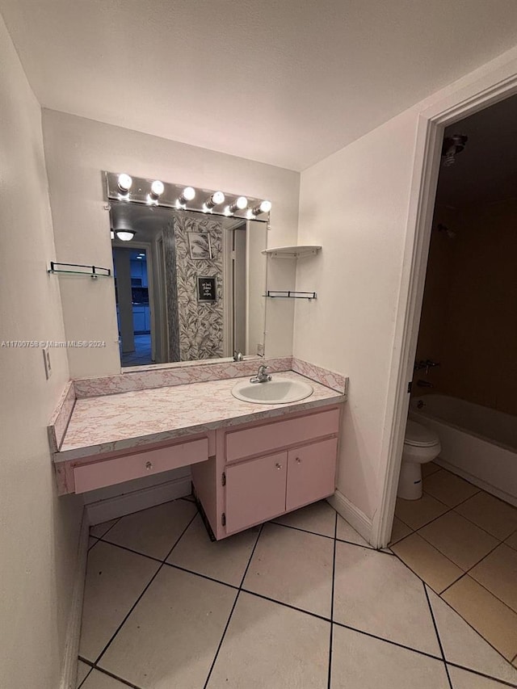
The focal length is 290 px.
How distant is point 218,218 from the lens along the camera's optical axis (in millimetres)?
1833

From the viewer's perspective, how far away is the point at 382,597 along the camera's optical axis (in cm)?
137

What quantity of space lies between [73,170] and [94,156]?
0.13m

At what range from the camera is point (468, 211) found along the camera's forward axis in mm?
2768

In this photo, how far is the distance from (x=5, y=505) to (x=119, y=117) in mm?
1657

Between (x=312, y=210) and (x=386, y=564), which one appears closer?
(x=386, y=564)

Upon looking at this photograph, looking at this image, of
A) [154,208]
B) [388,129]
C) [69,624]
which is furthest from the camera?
[154,208]

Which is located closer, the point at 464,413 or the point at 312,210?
the point at 312,210

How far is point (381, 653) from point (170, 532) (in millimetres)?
1172

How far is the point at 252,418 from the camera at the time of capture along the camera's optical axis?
1.44 metres

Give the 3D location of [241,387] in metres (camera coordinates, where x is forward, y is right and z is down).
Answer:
(1.80, -0.11, 0.27)

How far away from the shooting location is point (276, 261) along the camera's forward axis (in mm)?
2055

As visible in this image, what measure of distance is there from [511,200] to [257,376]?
268 centimetres

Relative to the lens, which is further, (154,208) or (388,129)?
(154,208)

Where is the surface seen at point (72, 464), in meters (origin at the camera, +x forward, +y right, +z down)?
(1.15, -0.75, 0.48)

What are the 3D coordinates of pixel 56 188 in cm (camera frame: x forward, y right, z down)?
(139, -98, -75)

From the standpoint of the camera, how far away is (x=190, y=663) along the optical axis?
3.66ft

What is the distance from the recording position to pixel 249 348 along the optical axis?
207cm

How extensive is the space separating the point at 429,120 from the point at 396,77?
231 mm

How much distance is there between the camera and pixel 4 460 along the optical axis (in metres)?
0.66

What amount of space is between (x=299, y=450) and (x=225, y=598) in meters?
0.77

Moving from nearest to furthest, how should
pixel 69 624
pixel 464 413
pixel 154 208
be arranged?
pixel 69 624, pixel 154 208, pixel 464 413

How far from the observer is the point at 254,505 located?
1.59 meters
